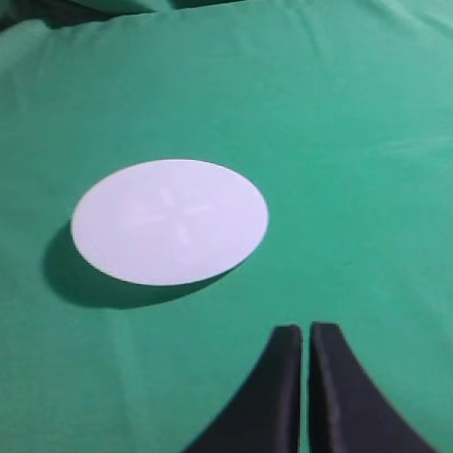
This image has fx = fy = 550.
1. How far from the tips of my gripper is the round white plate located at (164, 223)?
23.4 centimetres
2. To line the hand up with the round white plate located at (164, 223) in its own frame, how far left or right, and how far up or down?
left by 8.5 centimetres, down by 4.9 centimetres
